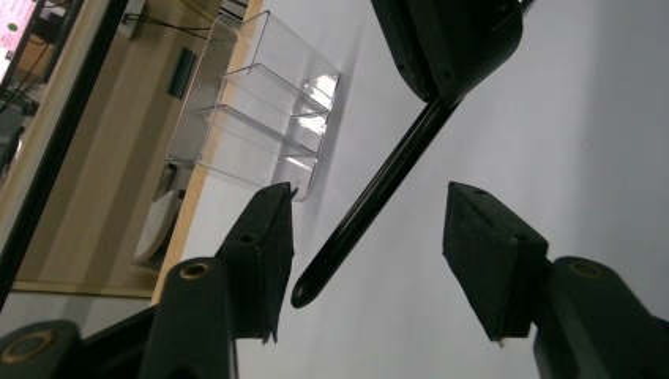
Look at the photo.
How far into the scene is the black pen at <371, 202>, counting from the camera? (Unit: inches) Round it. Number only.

4

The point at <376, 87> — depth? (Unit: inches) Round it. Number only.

11

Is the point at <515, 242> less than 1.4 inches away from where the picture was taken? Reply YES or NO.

NO

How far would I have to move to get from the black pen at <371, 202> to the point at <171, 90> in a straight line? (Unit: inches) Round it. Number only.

60

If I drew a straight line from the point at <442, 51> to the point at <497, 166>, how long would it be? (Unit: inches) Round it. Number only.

5

